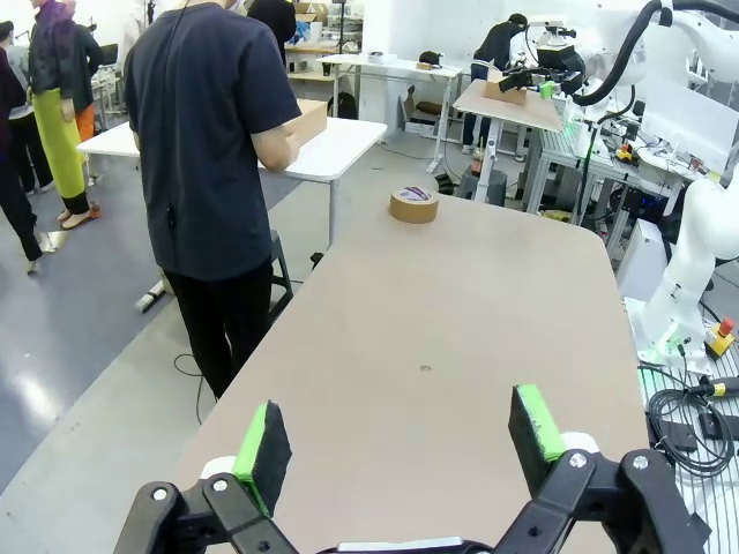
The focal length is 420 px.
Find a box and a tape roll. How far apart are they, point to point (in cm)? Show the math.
Box: at (308, 126), depth ≈ 131.5 cm
Tape roll: at (413, 204), depth ≈ 89.2 cm
Gap across the image ≈ 45.7 cm
Depth gap = 131.5 - 89.2 = 42.3 cm
Total distance = √(gap across the image² + depth gap²) = √(45.7² + 42.3²) = 62.3 cm
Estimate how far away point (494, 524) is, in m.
0.397
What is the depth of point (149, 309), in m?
1.904
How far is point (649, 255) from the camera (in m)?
1.847
